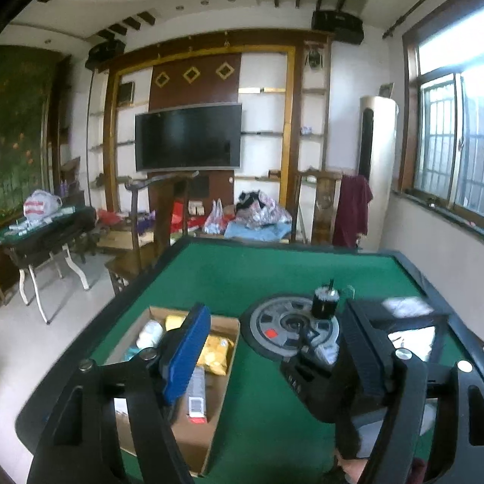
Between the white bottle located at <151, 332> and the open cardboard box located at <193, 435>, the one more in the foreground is the open cardboard box.
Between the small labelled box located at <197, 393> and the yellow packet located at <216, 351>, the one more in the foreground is the small labelled box.
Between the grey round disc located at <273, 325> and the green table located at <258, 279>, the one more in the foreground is the grey round disc.
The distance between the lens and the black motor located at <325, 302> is 46 centimetres.
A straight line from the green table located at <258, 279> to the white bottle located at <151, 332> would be 32 centimetres long.
